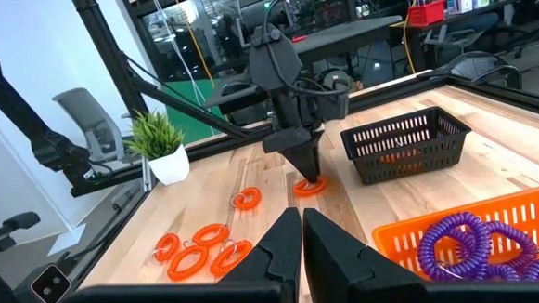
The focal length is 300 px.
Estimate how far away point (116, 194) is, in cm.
352.0
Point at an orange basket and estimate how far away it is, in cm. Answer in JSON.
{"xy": [532, 209], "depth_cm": 24.8}
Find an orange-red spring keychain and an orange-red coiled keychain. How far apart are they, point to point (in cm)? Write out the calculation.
Orange-red spring keychain: pixel (250, 193), depth ≈ 51.8 cm
Orange-red coiled keychain: pixel (169, 242), depth ≈ 46.0 cm
Gap in the image plane ≈ 13.9 cm
Depth gap = 51.8 − 46.0 = 5.8 cm
Total distance = √(gap in the image plane² + depth gap²) = √(13.9² + 5.8²) = 15.1 cm
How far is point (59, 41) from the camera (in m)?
3.007
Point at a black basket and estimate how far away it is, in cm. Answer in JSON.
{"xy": [377, 142], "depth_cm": 49.4}
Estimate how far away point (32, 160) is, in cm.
274.3
